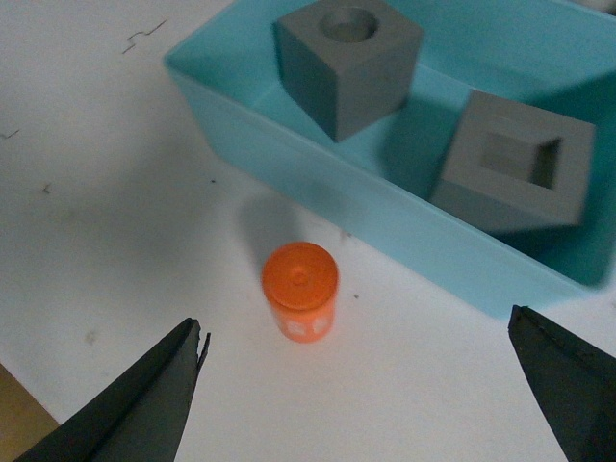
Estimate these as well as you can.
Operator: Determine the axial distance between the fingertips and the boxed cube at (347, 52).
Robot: 265 mm
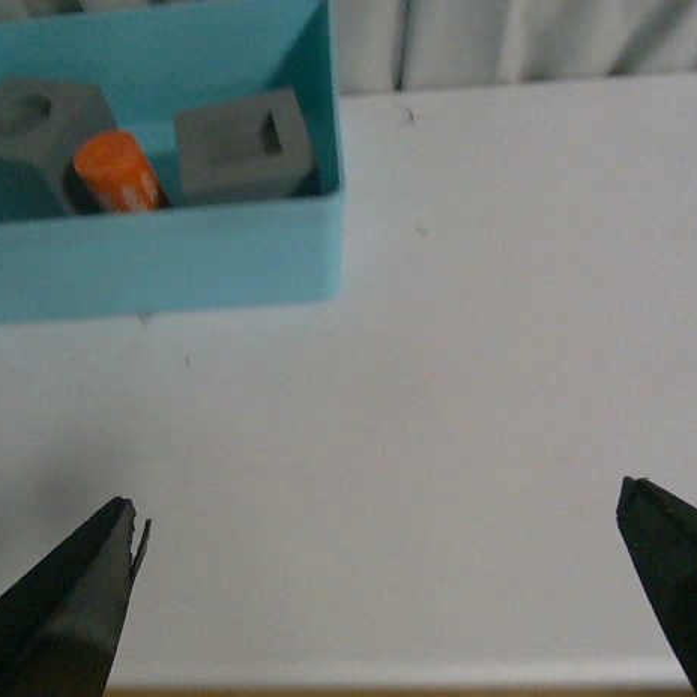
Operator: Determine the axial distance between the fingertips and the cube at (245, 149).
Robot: 345 mm
